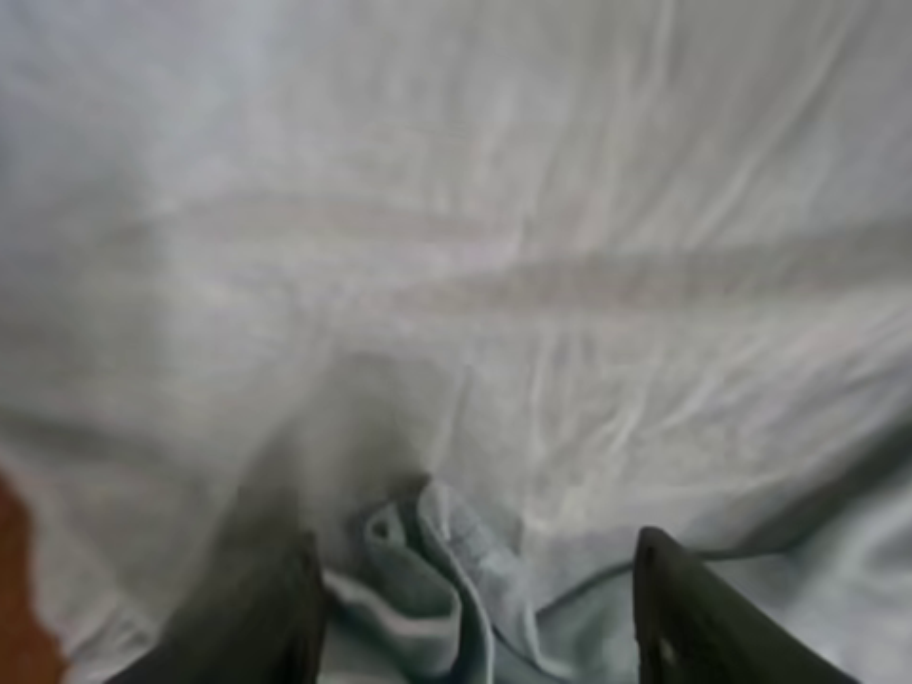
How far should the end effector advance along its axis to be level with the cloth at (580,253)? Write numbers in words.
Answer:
Three inches
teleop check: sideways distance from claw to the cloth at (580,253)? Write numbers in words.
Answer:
Right: one inch
